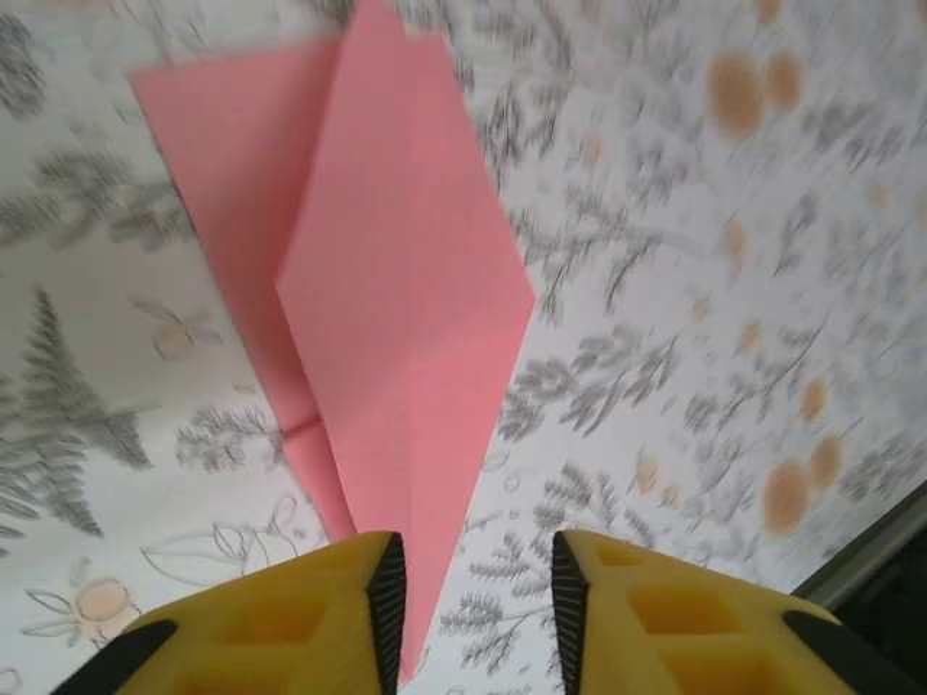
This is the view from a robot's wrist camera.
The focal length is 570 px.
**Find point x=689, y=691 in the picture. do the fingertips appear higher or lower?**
Higher

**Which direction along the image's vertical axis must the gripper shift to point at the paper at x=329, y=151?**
Up

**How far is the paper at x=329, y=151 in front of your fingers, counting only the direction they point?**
0.101 m

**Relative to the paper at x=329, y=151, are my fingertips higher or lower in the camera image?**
Lower

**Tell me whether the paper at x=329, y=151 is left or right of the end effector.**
Left

